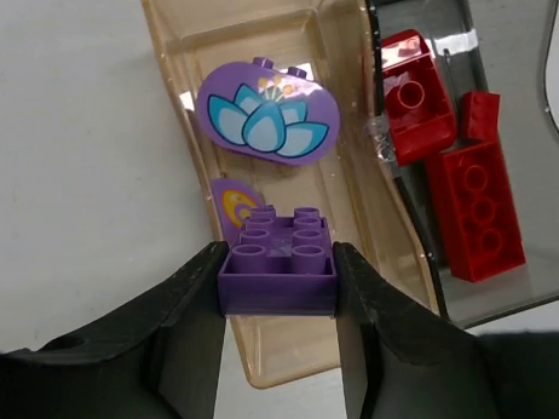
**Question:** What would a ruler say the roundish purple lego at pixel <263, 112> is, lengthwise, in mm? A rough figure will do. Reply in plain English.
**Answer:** It's 62 millimeters long.

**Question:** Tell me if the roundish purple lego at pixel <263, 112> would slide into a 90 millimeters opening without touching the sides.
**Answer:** yes

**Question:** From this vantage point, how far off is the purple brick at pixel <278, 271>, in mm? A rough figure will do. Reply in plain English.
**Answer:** The camera is 128 millimeters from the purple brick at pixel <278, 271>.

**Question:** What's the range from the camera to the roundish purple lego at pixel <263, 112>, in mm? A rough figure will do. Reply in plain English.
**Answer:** Estimated at 204 millimeters.

